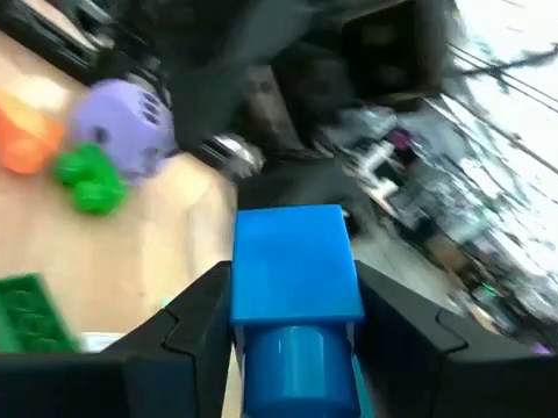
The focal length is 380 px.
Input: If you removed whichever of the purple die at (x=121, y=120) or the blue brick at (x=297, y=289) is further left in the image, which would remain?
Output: The blue brick
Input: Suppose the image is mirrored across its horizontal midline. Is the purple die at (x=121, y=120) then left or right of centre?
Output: Left
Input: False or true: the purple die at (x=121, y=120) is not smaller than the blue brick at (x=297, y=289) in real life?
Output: True
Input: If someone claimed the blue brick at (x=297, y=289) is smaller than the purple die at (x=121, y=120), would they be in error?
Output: No
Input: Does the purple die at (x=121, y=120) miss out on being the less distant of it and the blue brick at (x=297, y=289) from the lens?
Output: Yes
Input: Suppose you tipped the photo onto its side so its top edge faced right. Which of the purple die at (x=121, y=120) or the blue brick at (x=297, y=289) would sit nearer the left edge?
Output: The blue brick
